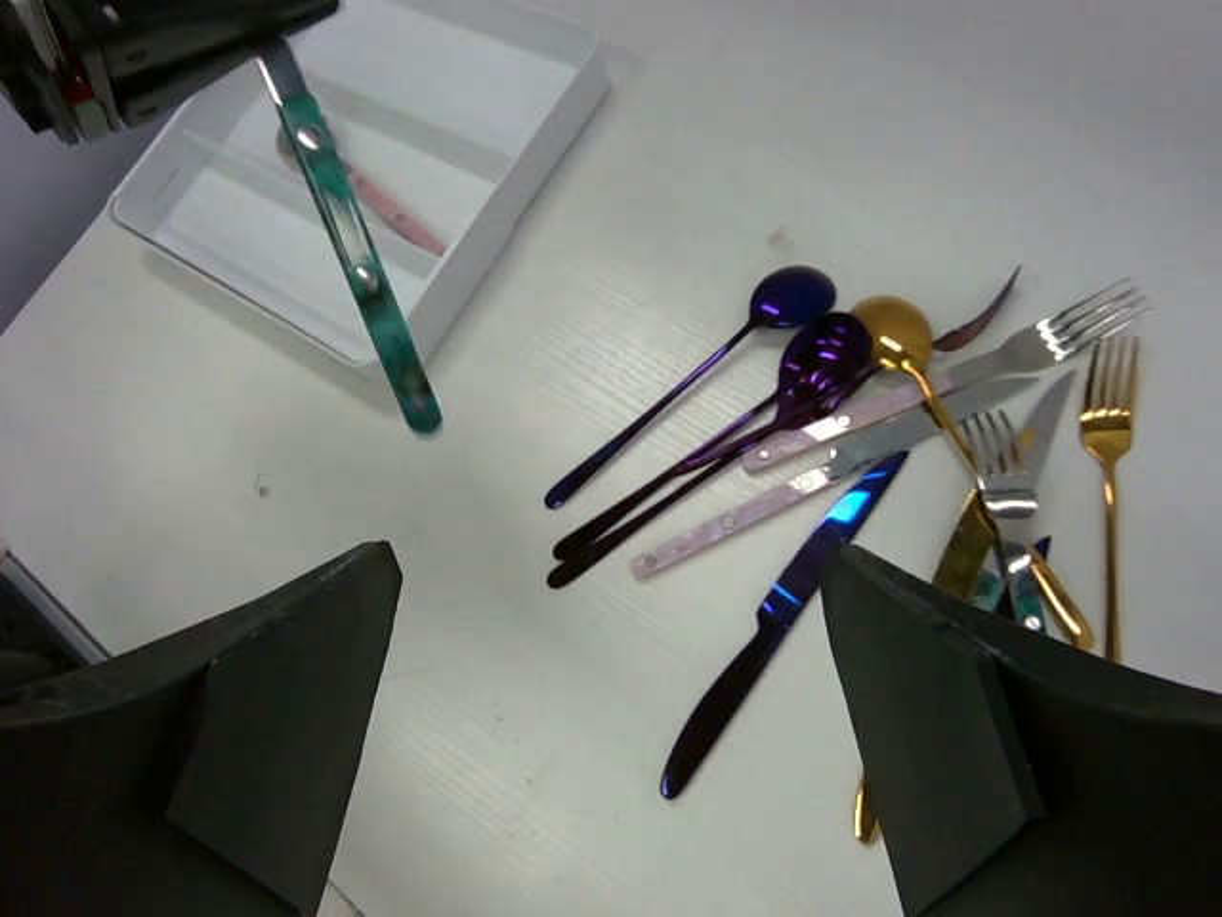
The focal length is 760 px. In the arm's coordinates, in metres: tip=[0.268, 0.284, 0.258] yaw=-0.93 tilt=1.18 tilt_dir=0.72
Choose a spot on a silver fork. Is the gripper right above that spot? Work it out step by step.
Silver fork: pixel (1093, 319)
Spot straight below the gripper: (718, 646)
Offset right in the image ≈ 0.205 m
Offset up in the image ≈ 0.161 m
Image right, in the arm's axes = (cos(yaw), sin(yaw)) = (cos(-0.93), sin(-0.93)) = (0.598, -0.802)
Image up, in the arm's axes = (-sin(yaw), cos(yaw)) = (0.802, 0.598)
Move = offset right × image right + offset up × image up = 0.205 × (0.598, -0.802) + 0.161 × (0.802, 0.598) = (0.252, -0.068) m
Target = tip + move = (0.268, 0.284) + (0.252, -0.068) = (0.520, 0.216) m
Length of the move = √(0.252² + (-0.068)²) = 0.261 m
Lined up (within 0.02 m)? 0.261 ≥ 0.02, so no
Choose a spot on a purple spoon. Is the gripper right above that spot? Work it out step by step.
Purple spoon: pixel (791, 297)
Spot straight below the gripper: (718, 646)
Offset right in the image ≈ 0.052 m
Offset up in the image ≈ 0.188 m
Image right, in the arm's axes = (cos(yaw), sin(yaw)) = (cos(-0.93), sin(-0.93)) = (0.598, -0.802)
Image up, in the arm's axes = (-sin(yaw), cos(yaw)) = (0.802, 0.598)
Move = offset right × image right + offset up × image up = 0.052 × (0.598, -0.802) + 0.188 × (0.802, 0.598) = (0.182, 0.071) m
Target = tip + move = (0.268, 0.284) + (0.182, 0.071) = (0.450, 0.355) m
Length of the move = √(0.182² + 0.071²) = 0.195 m
Lined up (within 0.02 m)? 0.195 ≥ 0.02, so no
